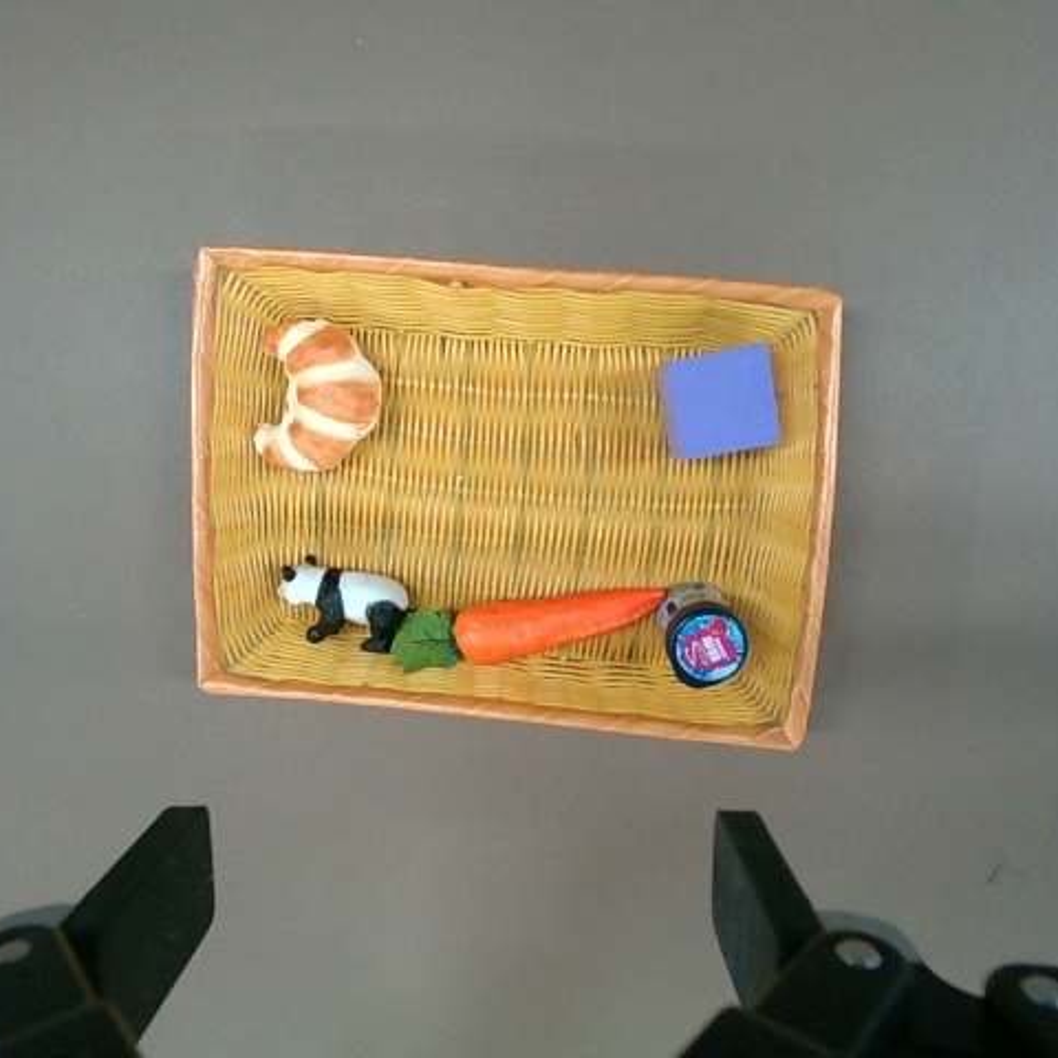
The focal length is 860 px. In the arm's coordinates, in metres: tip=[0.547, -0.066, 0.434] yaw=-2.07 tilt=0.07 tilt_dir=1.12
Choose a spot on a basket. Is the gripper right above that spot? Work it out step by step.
Basket: at (516, 474)
Spot straight below the gripper: (543, 571)
Gap right in the image ≈ -0.017 m
Gap up in the image ≈ 0.067 m
Image right, in the arm's axes = (cos(yaw), sin(yaw)) = (cos(-2.07), sin(-2.07)) = (-0.479, -0.878)
Image up, in the arm's axes = (-sin(yaw), cos(yaw)) = (0.878, -0.479)
Move = gap right · image right + gap up · image up = -0.017 · (-0.479, -0.878) + 0.067 · (0.878, -0.479) = (0.067, -0.017) m
New position = tip + move = (0.547, -0.066) + (0.067, -0.017) = (0.614, -0.083) m
Distance to move = √(0.067² + (-0.017)²) = 0.069 m
Lined up (within 0.02 m)? 0.069 ≥ 0.02, so no
